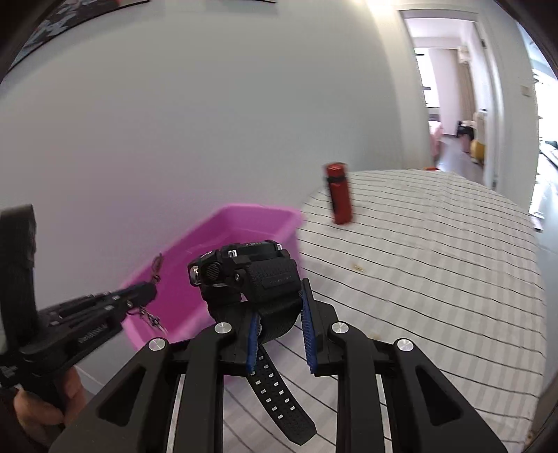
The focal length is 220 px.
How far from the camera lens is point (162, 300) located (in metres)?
0.417

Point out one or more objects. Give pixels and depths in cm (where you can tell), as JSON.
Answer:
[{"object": "black wristwatch", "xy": [248, 275]}, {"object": "bin", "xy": [241, 220], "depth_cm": 52.0}]

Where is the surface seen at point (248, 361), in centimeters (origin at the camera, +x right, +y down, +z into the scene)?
(-1.1, 4.3, 6.5)

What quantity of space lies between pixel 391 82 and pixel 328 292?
74.13 inches

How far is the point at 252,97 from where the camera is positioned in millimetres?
557

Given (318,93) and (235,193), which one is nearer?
(235,193)

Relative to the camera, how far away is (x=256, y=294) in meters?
0.098

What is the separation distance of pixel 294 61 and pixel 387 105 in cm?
108.2

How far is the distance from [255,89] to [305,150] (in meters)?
0.306

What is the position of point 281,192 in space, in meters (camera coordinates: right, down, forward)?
(0.004, -0.157, 0.739)

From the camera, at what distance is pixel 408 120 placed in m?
1.494

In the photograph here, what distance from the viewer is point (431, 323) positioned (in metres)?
0.304

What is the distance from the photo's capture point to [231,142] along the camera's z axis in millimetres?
559

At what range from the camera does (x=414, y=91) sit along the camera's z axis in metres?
1.268

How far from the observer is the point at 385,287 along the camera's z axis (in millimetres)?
413

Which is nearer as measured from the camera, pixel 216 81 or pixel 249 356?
pixel 249 356

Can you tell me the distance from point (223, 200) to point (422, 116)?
75.85 inches

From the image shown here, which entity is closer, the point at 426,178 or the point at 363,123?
the point at 426,178
